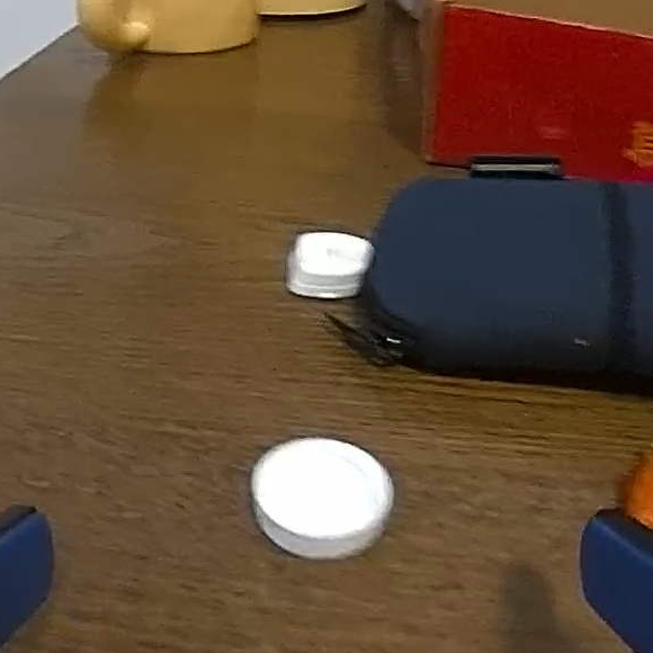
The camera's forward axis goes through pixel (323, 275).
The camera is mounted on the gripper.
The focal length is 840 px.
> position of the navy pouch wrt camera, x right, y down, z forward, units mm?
[46, -12, 224]
